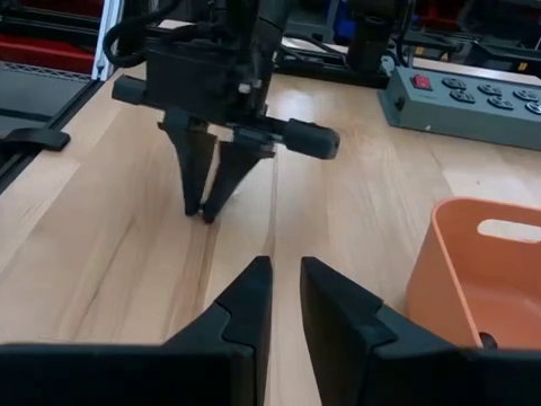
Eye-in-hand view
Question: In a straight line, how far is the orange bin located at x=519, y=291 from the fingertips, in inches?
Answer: Distance from the claw tips to the orange bin located at x=519, y=291 is estimated at 9.7 in.

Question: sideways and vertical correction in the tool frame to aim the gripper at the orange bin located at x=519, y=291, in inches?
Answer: Aligning the claw with the orange bin located at x=519, y=291 in the end effector's frame takes 7.3 in right and 3.8 in down.

